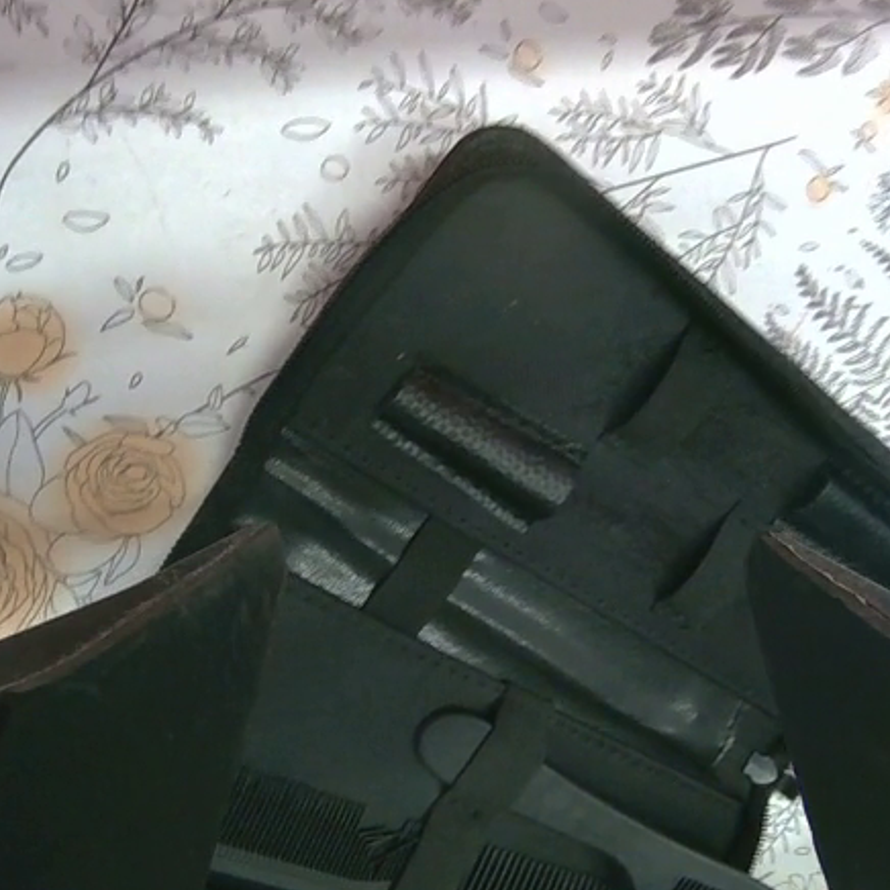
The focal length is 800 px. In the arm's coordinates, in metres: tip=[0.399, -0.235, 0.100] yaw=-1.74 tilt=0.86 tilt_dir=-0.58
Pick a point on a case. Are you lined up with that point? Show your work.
Case: pixel (523, 456)
Where the gripper would land if lowered straight down: (412, 496)
Offset right in the picture ≈ 0.028 m
Offset up in the picture ≈ 0.011 m
Picture right, in the arm's axes = (cos(yaw), sin(yaw)) = (cos(-1.74), sin(-1.74)) = (-0.168, -0.986)
Picture up, in the arm's axes = (-sin(yaw), cos(yaw)) = (0.986, -0.168)
Move = offset right · picture right + offset up · picture up = 0.028 · (-0.168, -0.986) + 0.011 · (0.986, -0.168) = (0.006, -0.029) m
Goal = tip + move = (0.399, -0.235) + (0.006, -0.029) = (0.405, -0.264) m
Distance to move = √(0.006² + (-0.029)²) = 0.030 m
Lined up (within 0.02 m)? 0.030 ≥ 0.02, so no
